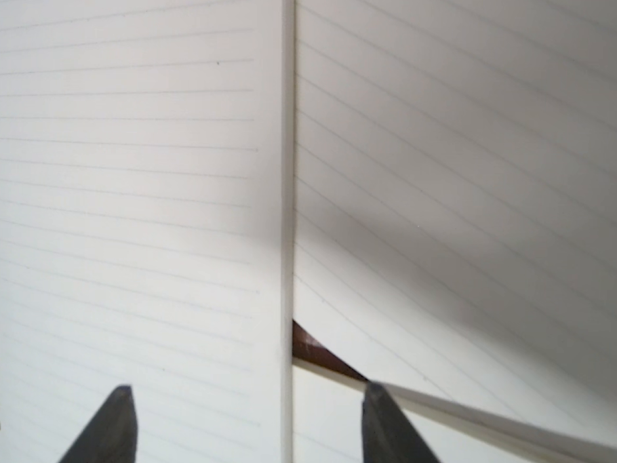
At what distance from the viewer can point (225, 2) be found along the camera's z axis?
12.3cm

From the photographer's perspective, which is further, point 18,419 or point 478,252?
point 18,419

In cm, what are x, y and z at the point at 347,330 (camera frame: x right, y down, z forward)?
(1.0, 2.6, 13.6)

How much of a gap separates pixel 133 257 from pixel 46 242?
46 millimetres

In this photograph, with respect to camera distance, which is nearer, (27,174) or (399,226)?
(399,226)

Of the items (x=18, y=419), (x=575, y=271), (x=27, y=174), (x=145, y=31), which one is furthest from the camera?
(x=18, y=419)

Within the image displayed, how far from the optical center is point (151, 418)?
0.171 meters

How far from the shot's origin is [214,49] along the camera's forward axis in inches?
5.02

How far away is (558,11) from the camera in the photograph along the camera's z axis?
9.9 cm

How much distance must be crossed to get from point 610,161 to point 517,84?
2.5cm

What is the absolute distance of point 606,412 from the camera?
119 millimetres

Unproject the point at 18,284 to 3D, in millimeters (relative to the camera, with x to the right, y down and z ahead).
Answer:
(-127, 21, 184)

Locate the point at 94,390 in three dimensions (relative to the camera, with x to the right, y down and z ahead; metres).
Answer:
(-0.088, 0.059, 0.180)

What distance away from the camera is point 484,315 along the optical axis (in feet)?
0.400

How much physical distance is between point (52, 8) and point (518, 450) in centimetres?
19.6

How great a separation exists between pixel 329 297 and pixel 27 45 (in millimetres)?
144

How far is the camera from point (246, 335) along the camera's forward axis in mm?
147

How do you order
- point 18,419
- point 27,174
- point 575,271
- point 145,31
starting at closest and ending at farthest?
point 575,271
point 145,31
point 27,174
point 18,419

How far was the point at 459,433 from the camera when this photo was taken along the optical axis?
0.428 feet

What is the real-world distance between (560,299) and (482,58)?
0.056 meters

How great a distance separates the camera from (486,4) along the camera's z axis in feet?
0.339

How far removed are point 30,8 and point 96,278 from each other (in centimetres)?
10.0
